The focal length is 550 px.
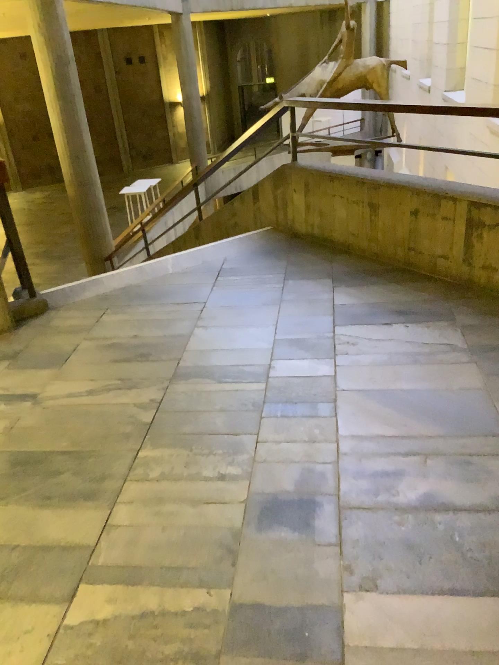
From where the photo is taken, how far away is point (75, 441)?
2.23 meters

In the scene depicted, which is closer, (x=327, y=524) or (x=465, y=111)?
(x=327, y=524)

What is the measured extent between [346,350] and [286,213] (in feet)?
6.44

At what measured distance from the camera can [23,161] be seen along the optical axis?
312 centimetres

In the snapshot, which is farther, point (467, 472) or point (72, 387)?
point (72, 387)

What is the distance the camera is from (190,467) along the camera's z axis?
2.02m

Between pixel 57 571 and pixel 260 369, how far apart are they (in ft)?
4.09

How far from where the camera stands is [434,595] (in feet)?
4.83

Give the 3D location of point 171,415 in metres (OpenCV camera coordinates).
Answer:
(-0.32, 0.38, 2.32)

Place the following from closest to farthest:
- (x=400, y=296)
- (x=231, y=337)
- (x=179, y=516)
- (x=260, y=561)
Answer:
1. (x=260, y=561)
2. (x=179, y=516)
3. (x=231, y=337)
4. (x=400, y=296)

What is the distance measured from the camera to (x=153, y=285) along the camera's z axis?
12.0 ft

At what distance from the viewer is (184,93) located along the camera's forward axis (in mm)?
3922

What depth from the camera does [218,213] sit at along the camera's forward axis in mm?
4930

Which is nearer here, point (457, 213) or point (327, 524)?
point (327, 524)

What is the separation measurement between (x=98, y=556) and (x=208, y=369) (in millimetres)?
1098

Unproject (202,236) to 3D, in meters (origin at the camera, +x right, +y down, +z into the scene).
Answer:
(-0.37, -0.72, 4.49)

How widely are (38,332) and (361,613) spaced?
242 centimetres

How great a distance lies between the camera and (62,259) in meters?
3.79

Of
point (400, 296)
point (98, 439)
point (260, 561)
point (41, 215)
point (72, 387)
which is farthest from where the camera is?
point (41, 215)

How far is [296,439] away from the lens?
2.11 m

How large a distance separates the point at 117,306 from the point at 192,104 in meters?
1.63

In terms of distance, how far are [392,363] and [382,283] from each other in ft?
3.11

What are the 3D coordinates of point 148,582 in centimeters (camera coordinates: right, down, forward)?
(-29, 74, 159)
